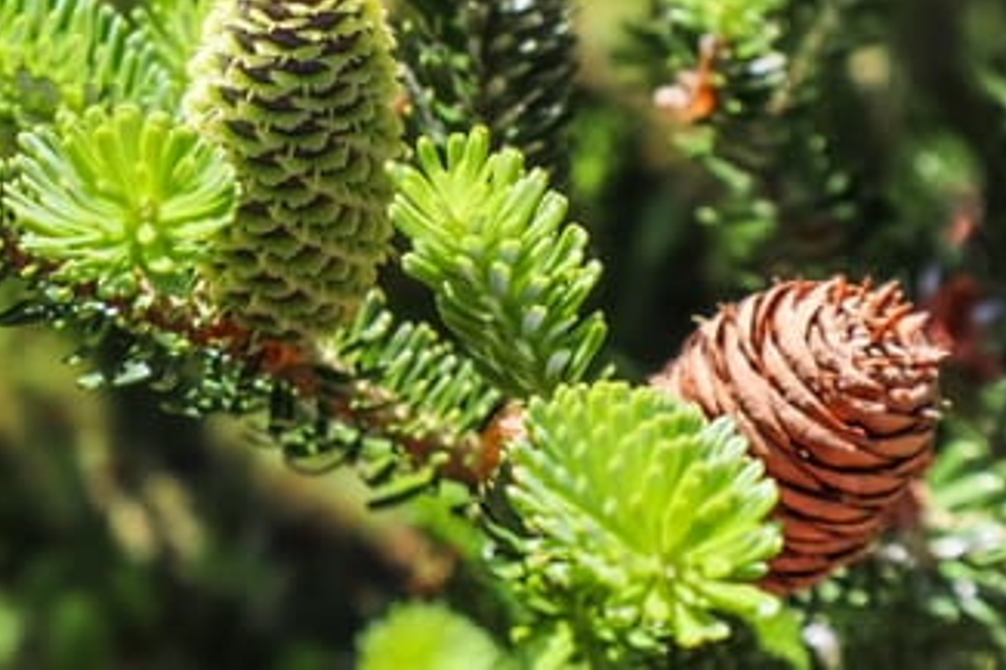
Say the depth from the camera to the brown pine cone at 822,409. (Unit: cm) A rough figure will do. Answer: Roughly 40 cm.
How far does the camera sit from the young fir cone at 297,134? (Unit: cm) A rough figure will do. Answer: Roughly 42 cm.
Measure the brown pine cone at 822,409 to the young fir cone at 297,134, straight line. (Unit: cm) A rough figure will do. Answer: Roughly 9 cm.
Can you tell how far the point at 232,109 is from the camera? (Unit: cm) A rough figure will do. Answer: Roughly 42 cm.
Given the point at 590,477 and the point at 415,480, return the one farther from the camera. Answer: The point at 415,480.
